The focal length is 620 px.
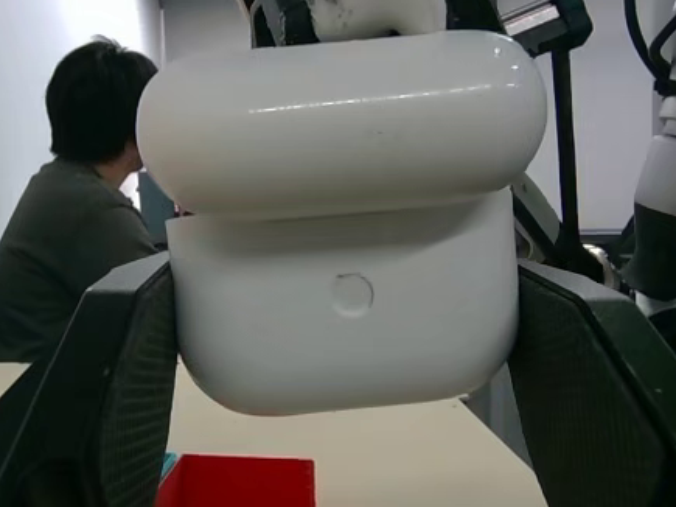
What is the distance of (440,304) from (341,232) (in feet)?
0.056

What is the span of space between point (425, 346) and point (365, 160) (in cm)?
2.8

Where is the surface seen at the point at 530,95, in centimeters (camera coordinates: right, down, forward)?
(2.4, -2.0, 7.8)

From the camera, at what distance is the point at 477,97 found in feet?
0.248

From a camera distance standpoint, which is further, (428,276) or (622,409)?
(428,276)

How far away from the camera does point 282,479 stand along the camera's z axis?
1.229 feet

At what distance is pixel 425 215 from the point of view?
0.085m

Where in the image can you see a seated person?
[81, 243]

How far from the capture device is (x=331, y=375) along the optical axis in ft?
0.284

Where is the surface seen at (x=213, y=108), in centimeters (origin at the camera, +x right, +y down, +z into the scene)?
(-1.6, -1.8, 7.5)

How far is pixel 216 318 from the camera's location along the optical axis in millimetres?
86

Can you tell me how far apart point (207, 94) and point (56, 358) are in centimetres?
3.6

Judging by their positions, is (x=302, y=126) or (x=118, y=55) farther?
(x=118, y=55)

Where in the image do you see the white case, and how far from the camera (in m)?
(345,157), 0.076 m

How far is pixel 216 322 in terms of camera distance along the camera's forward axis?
8.6 cm

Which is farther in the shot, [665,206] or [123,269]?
[665,206]

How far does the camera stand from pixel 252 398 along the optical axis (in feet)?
0.288

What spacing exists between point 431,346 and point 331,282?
16 mm

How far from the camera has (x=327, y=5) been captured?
0.104 meters
